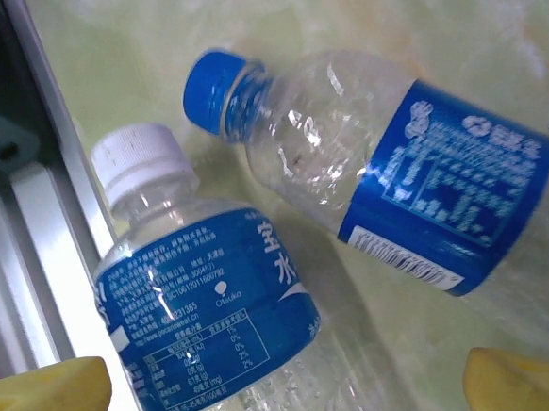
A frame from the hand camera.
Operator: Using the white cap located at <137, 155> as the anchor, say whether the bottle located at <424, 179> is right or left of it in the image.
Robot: right
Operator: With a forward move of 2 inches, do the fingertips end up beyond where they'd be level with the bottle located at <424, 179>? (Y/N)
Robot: Y
